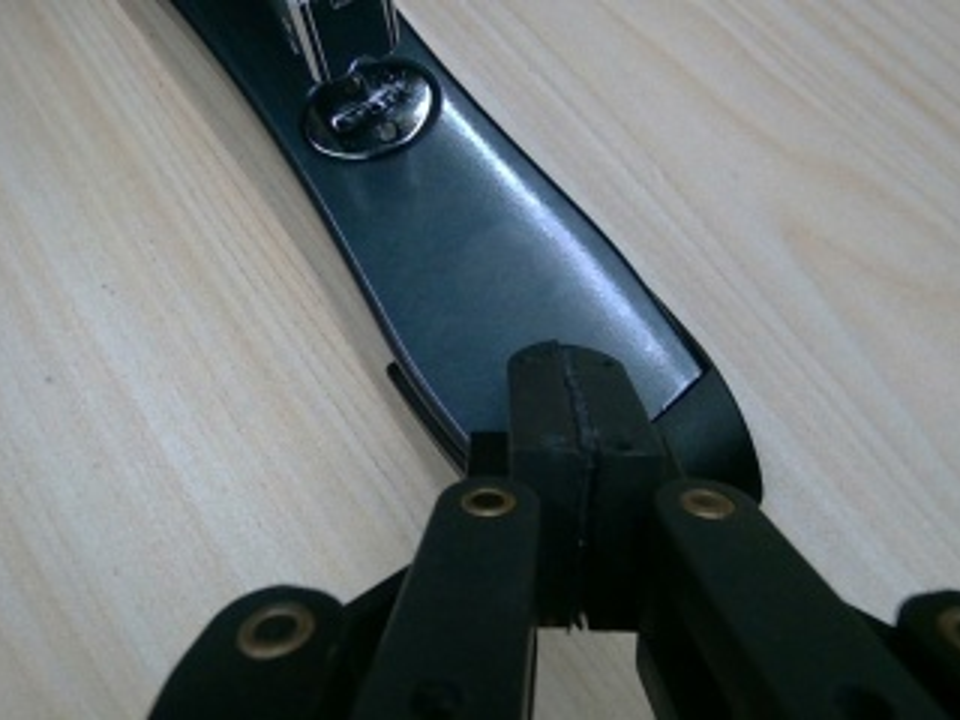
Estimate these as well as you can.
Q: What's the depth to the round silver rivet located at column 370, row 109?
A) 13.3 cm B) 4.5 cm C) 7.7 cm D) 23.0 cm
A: A
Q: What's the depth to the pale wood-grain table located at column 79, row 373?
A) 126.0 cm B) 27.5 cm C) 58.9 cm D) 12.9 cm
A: D
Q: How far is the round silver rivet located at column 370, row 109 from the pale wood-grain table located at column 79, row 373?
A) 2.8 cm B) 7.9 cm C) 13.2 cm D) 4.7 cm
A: B
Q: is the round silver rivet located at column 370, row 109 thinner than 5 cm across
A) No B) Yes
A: B
